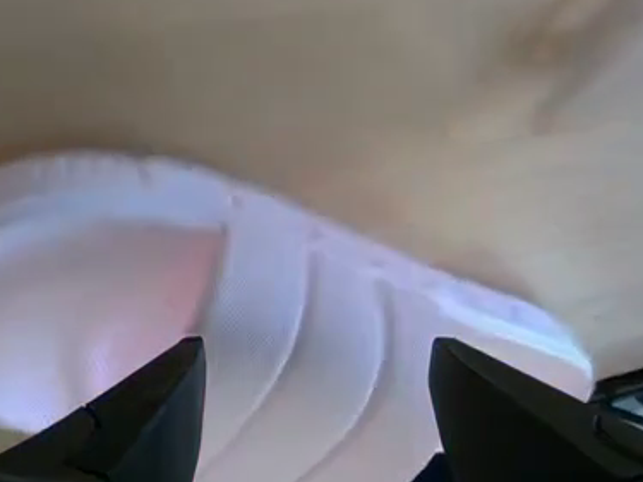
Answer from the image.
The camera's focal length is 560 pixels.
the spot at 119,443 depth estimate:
0.060 m
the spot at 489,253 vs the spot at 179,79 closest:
the spot at 179,79
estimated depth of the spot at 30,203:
0.119 m
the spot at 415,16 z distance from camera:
0.134 m
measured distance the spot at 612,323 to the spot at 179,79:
0.266 m
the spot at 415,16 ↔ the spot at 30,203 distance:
0.099 m
